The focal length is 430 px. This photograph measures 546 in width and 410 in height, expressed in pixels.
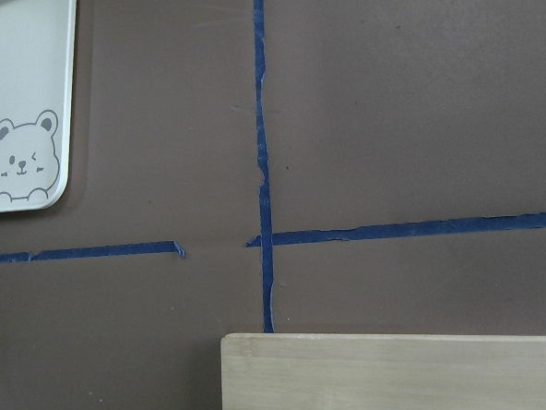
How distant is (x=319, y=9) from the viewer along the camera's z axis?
14.21 inches

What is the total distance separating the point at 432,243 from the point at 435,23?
16.6 centimetres

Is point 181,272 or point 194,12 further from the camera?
point 194,12

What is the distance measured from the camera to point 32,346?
1.422 feet

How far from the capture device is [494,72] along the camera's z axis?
0.999 feet

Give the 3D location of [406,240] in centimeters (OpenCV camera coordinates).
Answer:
(9.7, 2.6, 31.2)

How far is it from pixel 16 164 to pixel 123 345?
0.800 ft

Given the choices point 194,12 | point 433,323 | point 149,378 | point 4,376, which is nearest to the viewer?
point 433,323

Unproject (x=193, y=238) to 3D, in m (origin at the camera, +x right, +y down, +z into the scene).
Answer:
(-0.071, 0.030, 0.379)

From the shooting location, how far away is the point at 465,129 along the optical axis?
0.307m

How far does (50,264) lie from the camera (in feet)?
1.439

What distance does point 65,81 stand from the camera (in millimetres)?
459

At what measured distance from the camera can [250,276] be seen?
354 millimetres

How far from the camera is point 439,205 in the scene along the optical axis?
307mm

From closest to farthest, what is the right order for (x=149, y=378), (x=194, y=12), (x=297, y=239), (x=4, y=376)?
(x=297, y=239), (x=149, y=378), (x=194, y=12), (x=4, y=376)

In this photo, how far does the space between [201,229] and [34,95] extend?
271 mm

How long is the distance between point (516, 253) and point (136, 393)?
331 mm

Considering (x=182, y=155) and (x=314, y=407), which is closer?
(x=314, y=407)

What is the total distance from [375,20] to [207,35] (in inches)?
6.13

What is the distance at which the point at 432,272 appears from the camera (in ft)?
0.995

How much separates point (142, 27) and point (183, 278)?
0.847ft

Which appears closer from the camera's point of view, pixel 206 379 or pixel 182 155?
pixel 206 379

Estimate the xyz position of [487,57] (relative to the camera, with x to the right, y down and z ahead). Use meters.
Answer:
(0.154, -0.105, 0.308)
